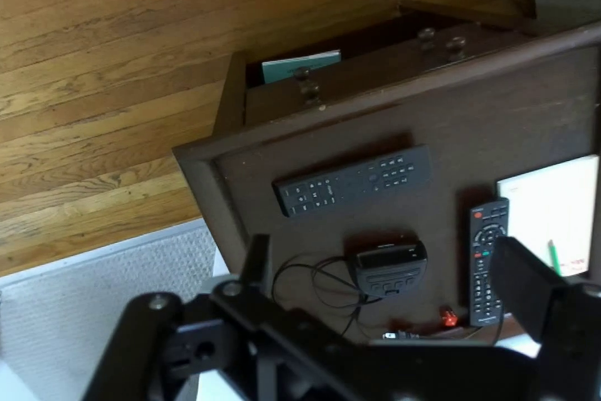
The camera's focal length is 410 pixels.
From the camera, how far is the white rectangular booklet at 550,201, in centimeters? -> 52.8 centimeters
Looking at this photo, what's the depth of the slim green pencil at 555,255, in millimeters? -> 568 millimeters
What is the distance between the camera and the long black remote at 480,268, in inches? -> 21.6 inches
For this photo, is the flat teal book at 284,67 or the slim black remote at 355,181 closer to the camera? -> The slim black remote
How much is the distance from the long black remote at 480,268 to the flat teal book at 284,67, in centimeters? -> 53.8 centimeters
